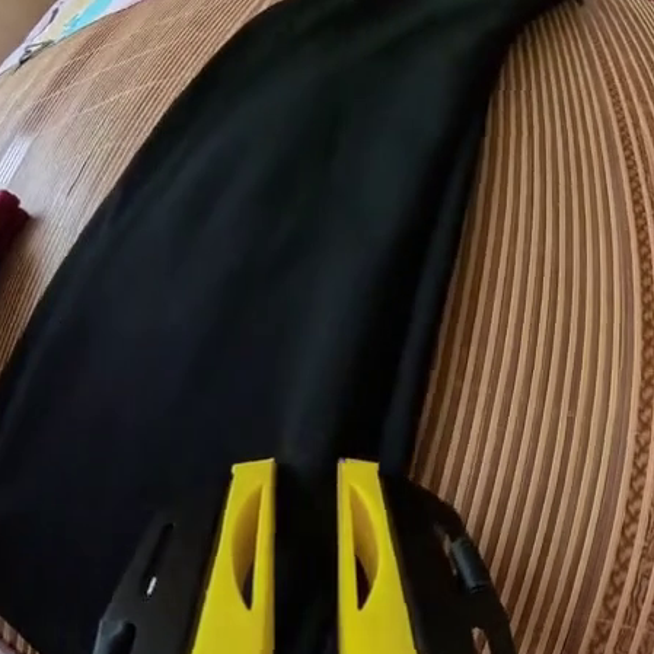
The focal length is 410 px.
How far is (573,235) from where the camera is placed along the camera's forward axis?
0.687 feet

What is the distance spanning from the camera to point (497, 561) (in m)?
0.14

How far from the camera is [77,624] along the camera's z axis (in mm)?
156

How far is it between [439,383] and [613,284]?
11.3 cm

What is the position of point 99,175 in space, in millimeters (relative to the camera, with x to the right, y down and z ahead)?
(-198, -152, 341)

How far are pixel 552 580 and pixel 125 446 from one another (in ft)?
0.73

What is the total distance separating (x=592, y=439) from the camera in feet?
0.53

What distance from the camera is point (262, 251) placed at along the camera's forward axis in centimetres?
22.8

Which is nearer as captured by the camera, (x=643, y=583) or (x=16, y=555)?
(x=643, y=583)

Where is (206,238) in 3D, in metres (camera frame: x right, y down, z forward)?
(-0.070, -0.056, 0.244)

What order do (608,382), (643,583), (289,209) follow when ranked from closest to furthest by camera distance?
(643,583) < (608,382) < (289,209)

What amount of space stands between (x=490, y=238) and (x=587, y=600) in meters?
0.18

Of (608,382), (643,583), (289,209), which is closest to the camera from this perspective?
(643,583)

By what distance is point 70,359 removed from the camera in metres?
0.24

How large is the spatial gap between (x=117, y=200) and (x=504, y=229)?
0.866 feet

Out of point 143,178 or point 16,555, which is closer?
point 16,555

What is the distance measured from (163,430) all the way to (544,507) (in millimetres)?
188

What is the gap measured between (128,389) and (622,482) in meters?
0.26

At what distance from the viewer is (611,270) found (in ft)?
0.64

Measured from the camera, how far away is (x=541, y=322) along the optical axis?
0.19 m

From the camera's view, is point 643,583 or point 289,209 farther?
point 289,209

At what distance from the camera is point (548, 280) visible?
0.20 m

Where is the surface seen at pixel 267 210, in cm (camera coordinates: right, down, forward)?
(-3.3, -6.9, 24.0)
